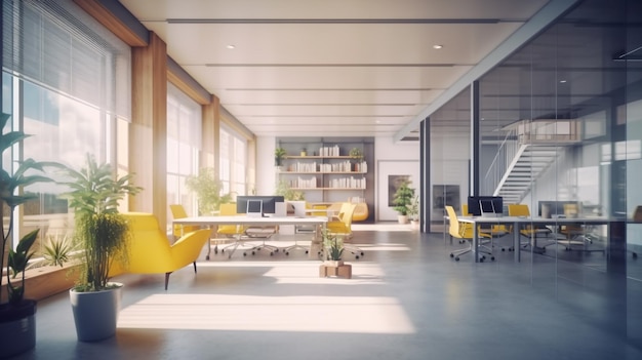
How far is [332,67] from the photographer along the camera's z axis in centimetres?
790

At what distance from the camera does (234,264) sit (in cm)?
706

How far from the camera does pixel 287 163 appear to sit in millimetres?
16641

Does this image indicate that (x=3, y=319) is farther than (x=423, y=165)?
No

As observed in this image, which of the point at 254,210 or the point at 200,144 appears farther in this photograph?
the point at 200,144

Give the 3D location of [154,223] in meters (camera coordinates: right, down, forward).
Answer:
(-1.90, 0.49, 4.93)

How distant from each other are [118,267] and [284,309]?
8.84 feet

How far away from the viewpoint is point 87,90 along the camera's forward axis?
5426 millimetres

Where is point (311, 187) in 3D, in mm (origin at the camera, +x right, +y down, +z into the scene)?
(-364, 268, 16125)

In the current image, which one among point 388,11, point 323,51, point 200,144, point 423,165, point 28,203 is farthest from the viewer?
point 423,165

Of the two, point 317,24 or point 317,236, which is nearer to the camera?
point 317,24

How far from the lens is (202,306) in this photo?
439 centimetres

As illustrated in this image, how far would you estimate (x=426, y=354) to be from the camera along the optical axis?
120 inches

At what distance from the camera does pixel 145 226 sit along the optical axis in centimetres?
492

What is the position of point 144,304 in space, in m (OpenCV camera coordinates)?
(-1.83, 1.28, 4.46)

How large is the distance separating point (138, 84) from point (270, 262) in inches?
136

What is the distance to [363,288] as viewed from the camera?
16.9ft

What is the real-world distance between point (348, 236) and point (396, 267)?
3.81m

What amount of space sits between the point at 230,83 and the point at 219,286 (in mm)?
5187

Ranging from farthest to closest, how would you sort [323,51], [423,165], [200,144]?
1. [423,165]
2. [200,144]
3. [323,51]

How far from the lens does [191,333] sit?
352cm

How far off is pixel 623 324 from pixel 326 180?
42.4 ft

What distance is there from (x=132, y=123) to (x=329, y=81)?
4013 millimetres
